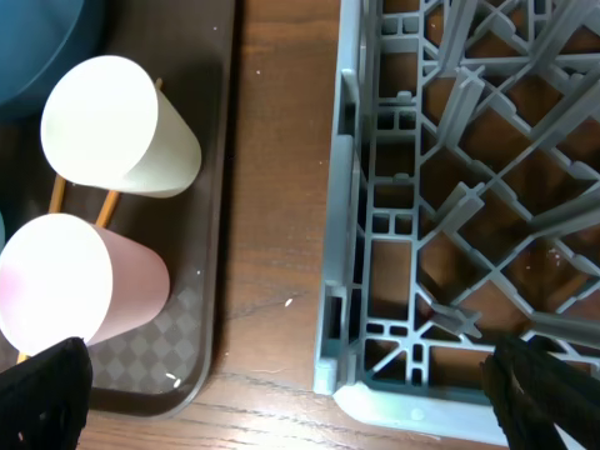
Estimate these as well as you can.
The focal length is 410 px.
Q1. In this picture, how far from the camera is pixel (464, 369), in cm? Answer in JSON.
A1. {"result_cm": 24.0}

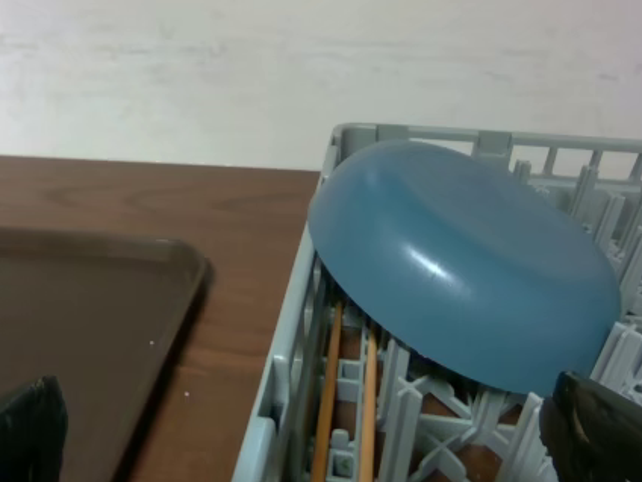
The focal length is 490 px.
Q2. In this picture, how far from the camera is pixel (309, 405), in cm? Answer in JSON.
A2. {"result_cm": 26.7}

